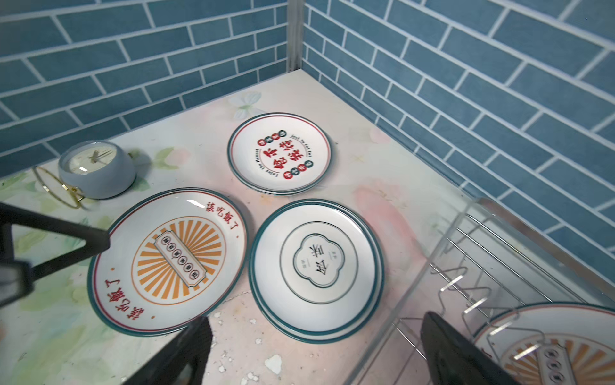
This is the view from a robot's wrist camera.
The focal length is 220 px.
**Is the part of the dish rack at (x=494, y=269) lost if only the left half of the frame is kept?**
yes

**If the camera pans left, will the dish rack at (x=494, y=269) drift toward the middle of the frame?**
no

